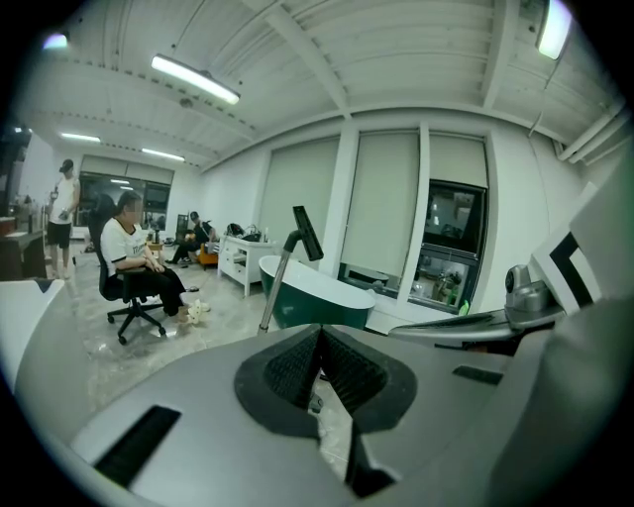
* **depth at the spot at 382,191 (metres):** 1.65
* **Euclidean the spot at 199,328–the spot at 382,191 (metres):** 2.44
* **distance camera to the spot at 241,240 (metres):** 1.96
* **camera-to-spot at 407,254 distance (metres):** 1.52
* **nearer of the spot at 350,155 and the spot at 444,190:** spot at 444,190
